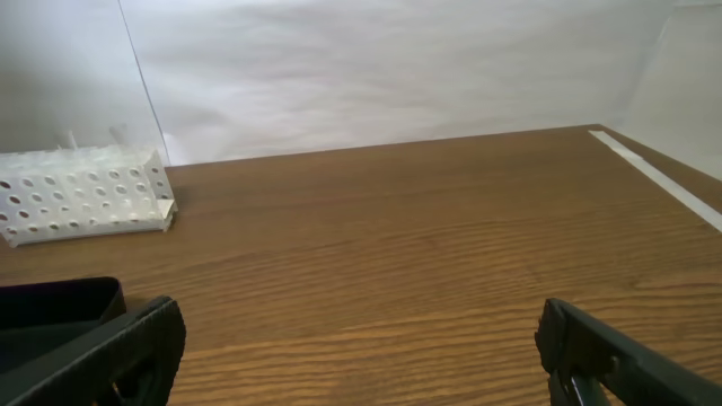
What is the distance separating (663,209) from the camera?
0.442 meters

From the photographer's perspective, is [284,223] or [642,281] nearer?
[642,281]

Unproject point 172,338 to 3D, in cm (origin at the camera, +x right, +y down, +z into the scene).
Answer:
(-4.9, 3.4, 9.5)

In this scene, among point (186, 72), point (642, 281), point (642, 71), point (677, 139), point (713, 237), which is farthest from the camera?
point (642, 71)

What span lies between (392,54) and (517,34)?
7.94 inches

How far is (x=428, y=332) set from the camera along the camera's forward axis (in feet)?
0.995

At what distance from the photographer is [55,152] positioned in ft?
1.402

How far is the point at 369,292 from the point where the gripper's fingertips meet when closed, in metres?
0.250

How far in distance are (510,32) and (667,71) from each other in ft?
0.892

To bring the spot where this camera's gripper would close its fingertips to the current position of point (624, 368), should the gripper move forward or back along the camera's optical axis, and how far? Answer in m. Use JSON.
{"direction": "back", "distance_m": 0.032}

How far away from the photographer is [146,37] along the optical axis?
0.505 m

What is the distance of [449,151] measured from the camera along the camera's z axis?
0.610 metres

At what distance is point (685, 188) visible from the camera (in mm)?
481

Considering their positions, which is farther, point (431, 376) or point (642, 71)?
point (642, 71)

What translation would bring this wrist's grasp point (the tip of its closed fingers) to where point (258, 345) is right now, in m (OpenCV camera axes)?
(-0.081, 0.082, 0.199)

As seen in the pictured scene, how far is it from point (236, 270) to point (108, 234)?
191 millimetres

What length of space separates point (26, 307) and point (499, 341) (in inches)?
15.75

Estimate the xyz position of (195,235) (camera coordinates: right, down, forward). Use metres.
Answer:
(-0.193, 0.034, 0.435)

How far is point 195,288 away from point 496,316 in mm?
280

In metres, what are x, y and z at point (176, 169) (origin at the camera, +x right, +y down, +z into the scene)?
(-0.293, -0.059, 0.590)

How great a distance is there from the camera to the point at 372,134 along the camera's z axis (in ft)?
2.069

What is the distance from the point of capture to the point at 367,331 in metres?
0.307

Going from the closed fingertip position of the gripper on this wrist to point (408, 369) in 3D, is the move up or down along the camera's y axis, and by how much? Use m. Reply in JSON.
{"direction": "down", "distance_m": 0.091}

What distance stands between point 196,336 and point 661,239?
18.70 inches

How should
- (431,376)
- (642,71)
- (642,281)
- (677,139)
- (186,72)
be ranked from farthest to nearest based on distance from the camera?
(642,71)
(677,139)
(186,72)
(642,281)
(431,376)

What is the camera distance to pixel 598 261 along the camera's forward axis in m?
0.368

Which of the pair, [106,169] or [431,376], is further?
[106,169]
